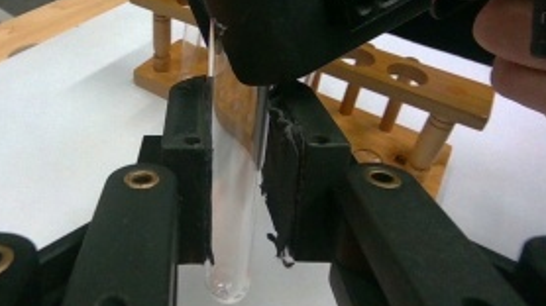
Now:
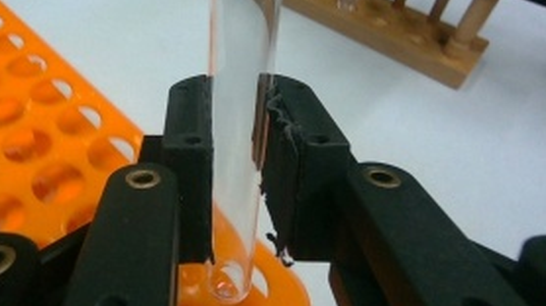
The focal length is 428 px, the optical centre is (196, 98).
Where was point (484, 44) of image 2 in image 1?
[445, 151]
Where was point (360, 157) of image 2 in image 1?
out of view
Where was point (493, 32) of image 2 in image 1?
hidden
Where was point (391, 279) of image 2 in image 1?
on the gripper
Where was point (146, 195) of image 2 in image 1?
on the gripper
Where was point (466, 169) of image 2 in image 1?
out of view
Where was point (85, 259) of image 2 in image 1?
on the gripper
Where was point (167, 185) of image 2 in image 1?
on the gripper
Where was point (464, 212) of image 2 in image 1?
out of view
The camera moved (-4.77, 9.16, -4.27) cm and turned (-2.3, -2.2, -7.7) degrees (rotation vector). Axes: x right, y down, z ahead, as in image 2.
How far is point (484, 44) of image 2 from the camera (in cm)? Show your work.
In image 1: (445, 151)
Lens distortion: small
Corrected for the turn = (445, 151) rotated by (2.3, 2.2, 7.7) degrees = (457, 169)
Disparity in y = 169 - 44 = 125 px
Pixels from centre = 169 - 98 = 71 px
Depth = (focal length · move down - pixels from centre · move ahead) / disparity = (428 · 9.16 - 71 · (-4.27)) / 125 = (3920.48 - (-303.17)) / 125 = 4223.65 / 125 = 33.8 cm
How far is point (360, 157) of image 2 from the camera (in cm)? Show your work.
In image 1: out of view, so can't triangulate
Estimated depth ≈ 24.4 cm
